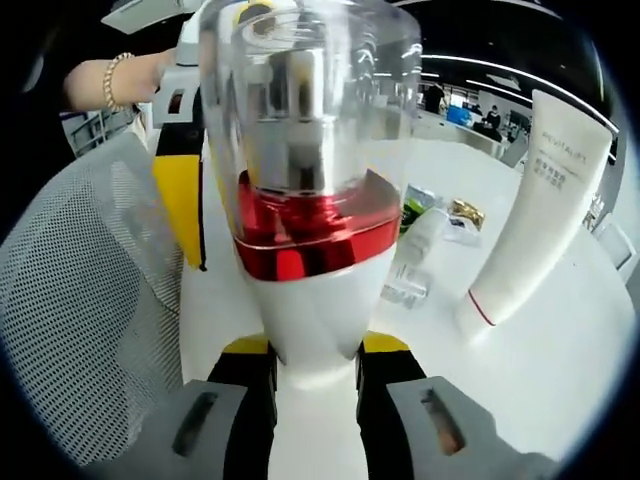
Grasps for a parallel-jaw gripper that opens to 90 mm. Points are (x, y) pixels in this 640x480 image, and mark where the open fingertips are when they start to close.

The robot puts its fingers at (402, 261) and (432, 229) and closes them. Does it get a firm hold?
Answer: No

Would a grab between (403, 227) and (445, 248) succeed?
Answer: Yes

